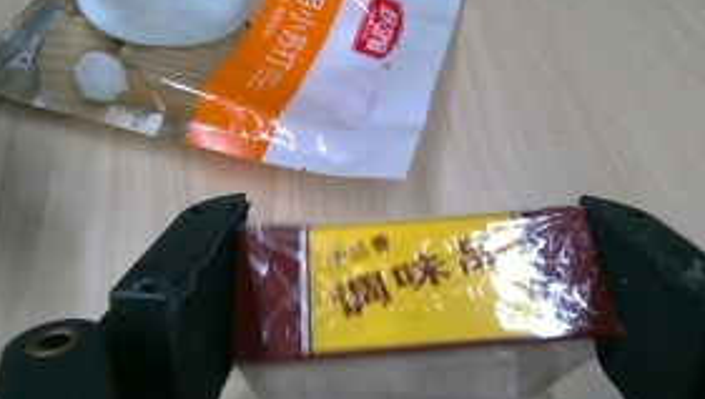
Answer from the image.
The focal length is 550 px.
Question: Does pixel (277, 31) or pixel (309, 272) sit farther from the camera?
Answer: pixel (277, 31)

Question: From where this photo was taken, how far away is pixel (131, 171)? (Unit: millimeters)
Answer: 240

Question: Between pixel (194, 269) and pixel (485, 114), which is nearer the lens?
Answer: pixel (194, 269)

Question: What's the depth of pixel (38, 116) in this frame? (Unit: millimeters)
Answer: 253

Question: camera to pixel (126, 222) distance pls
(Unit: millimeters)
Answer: 228

